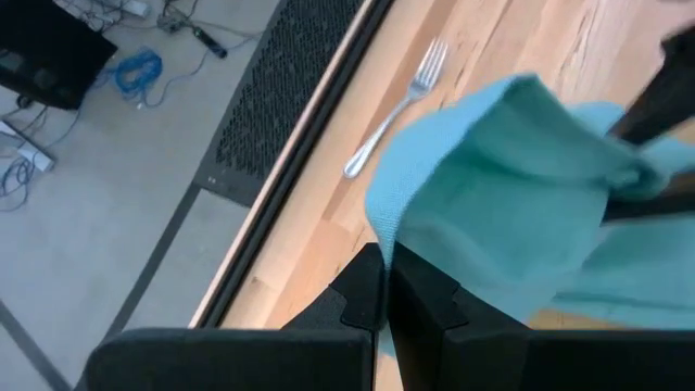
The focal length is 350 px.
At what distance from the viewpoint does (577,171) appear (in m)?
0.145

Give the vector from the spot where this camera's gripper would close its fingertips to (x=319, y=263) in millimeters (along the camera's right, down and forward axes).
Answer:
(-45, 56, 299)

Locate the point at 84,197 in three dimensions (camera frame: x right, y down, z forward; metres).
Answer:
(-1.348, -0.008, 1.762)

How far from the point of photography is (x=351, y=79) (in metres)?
0.460

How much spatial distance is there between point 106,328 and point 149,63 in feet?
4.322

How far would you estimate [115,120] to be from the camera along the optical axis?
182.9cm

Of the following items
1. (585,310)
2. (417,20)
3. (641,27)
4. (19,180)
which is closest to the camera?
(585,310)

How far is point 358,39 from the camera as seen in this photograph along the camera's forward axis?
0.459 m

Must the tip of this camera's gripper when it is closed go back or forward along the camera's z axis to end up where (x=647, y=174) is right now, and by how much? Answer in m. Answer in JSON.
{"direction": "forward", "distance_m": 0.037}

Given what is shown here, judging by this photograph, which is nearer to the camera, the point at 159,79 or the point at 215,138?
the point at 215,138

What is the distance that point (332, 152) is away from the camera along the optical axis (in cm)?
44.1

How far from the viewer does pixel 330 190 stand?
429 mm

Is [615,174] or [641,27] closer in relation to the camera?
[615,174]

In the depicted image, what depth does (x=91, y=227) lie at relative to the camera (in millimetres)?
1686

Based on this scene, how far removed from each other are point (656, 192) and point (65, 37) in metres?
2.441

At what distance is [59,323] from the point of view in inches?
62.62

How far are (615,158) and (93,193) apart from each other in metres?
2.121

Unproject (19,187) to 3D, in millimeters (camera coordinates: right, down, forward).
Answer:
(-1864, -64, 1957)

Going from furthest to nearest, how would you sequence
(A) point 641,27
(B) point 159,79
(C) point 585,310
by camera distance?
(B) point 159,79 → (A) point 641,27 → (C) point 585,310

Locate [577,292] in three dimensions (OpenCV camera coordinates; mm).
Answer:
(206, 85, 316)

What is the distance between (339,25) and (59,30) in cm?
182.6

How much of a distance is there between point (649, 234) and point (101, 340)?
186.5 centimetres

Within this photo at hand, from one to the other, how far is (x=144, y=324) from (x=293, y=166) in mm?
1375

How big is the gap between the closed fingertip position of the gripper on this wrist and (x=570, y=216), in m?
0.094

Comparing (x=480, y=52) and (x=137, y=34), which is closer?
(x=480, y=52)

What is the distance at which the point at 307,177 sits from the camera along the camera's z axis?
0.444 metres

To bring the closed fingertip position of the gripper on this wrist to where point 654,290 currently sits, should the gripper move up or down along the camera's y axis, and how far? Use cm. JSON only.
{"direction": "down", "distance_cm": 5.9}
